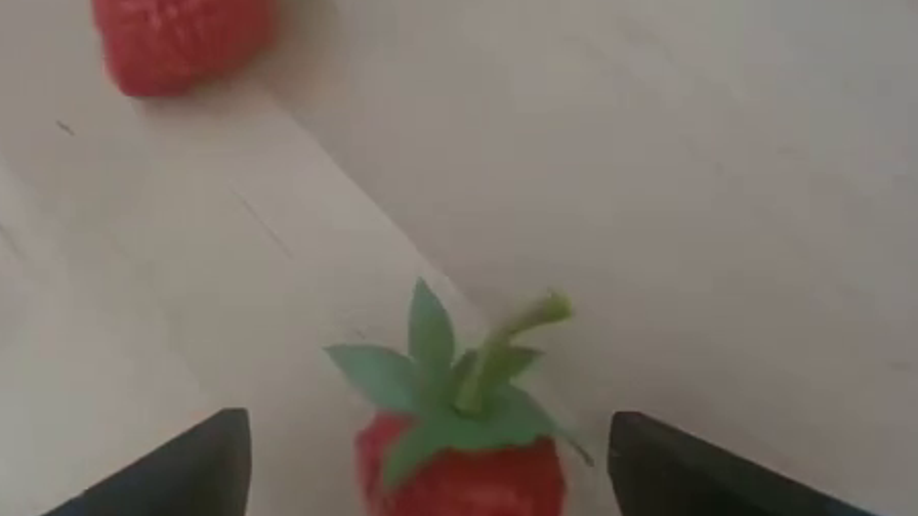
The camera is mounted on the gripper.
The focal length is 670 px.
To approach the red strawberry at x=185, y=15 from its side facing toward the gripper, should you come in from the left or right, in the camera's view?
right

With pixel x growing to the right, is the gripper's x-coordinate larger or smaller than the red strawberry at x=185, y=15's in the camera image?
larger

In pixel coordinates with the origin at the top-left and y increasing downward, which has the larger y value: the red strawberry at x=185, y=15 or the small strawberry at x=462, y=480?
the small strawberry

